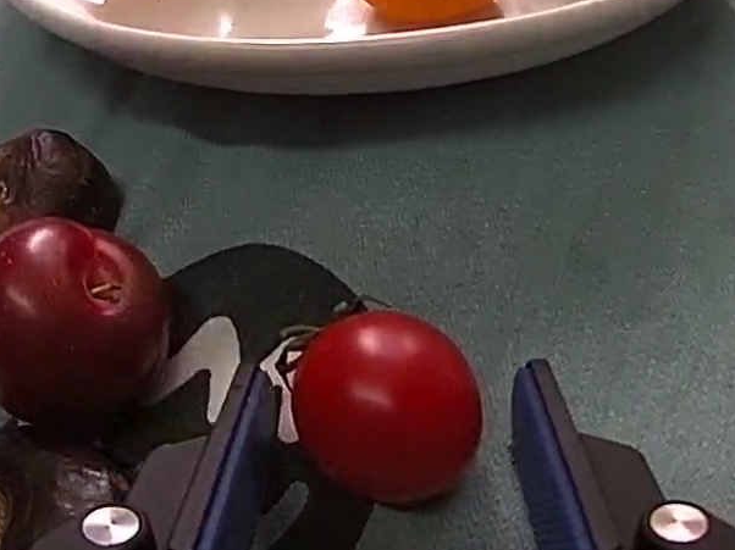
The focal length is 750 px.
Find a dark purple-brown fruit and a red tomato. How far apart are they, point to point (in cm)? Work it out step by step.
Dark purple-brown fruit: at (43, 171), depth ≈ 14.8 cm
Red tomato: at (382, 390), depth ≈ 10.8 cm
Difference across the image ≈ 8.1 cm
Depth difference = 14.8 - 10.8 = 4.0 cm
Straight-line distance = sqrt(difference across the image^2 + depth difference^2) = sqrt(8.1^2 + 4.0^2) = 9.0 cm
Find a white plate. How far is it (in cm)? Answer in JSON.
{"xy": [247, 16], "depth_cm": 20.0}
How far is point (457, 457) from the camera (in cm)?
10.9
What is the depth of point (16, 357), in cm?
11.3
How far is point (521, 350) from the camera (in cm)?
13.4
